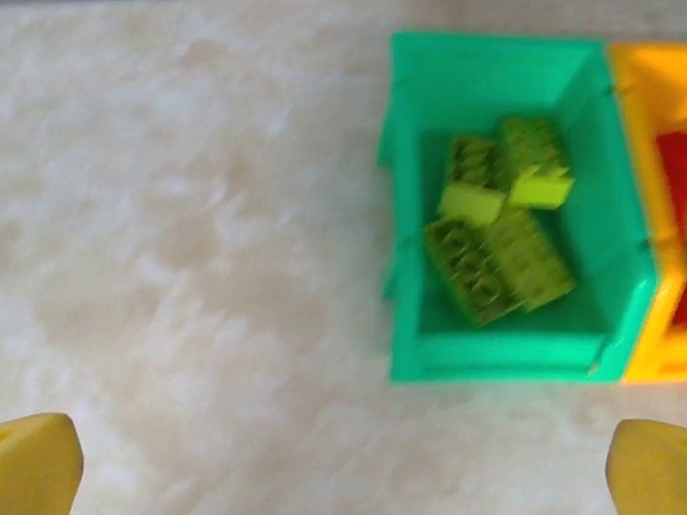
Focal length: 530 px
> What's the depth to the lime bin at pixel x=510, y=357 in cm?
about 26.9 cm
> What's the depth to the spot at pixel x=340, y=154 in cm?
about 34.9 cm
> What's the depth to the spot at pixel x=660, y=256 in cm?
about 24.6 cm
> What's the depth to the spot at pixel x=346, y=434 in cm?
about 28.7 cm
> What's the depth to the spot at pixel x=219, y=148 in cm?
about 34.7 cm
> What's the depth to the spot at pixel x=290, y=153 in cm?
about 34.8 cm
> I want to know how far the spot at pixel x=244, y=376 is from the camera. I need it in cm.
about 29.5 cm
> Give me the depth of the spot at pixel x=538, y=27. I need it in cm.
about 39.8 cm
